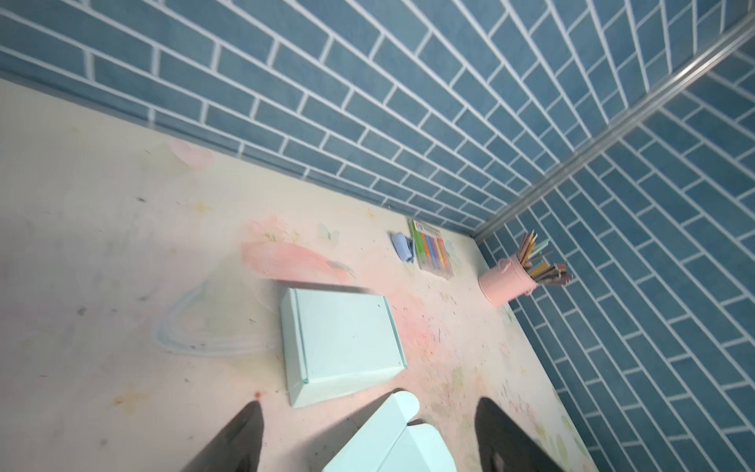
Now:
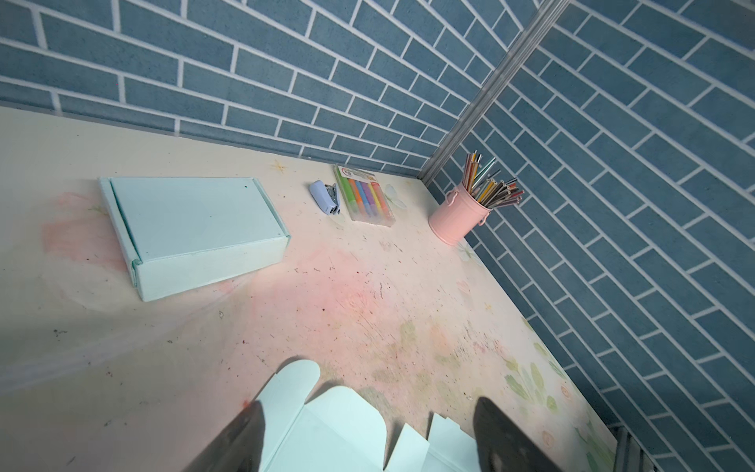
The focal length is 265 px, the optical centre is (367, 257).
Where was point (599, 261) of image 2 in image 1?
[636, 355]
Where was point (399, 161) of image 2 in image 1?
[458, 219]
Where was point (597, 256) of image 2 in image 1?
[635, 350]
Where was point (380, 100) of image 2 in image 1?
[458, 174]
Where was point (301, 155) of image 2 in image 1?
[383, 204]
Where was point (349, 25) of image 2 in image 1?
[451, 123]
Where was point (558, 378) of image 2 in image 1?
[581, 456]
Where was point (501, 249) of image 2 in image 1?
[540, 319]
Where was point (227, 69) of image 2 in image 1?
[355, 141]
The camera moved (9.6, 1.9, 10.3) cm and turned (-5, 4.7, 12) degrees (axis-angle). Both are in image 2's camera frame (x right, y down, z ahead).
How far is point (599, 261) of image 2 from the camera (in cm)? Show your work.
In image 1: (636, 355)
Lens distortion: small, but non-square pixels can throw off triangulation
Depth ~ 57.1 cm
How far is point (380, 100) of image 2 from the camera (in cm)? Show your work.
In image 1: (458, 174)
Lens distortion: small, but non-square pixels can throw off triangulation
Depth ~ 57.1 cm
